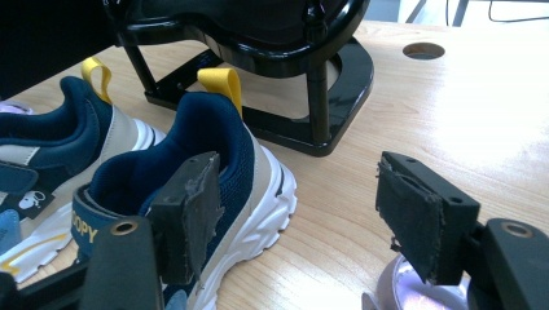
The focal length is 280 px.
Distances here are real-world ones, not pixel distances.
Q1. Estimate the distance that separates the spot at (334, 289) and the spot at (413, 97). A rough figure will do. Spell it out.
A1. Nine inches

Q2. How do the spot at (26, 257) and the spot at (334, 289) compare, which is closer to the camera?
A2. The spot at (334, 289)

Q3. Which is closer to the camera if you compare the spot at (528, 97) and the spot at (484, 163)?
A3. The spot at (484, 163)

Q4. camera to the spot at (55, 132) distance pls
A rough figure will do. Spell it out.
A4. Nine inches

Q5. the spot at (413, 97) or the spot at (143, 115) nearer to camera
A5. The spot at (413, 97)

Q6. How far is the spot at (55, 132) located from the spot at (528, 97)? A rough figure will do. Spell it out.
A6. Seventeen inches

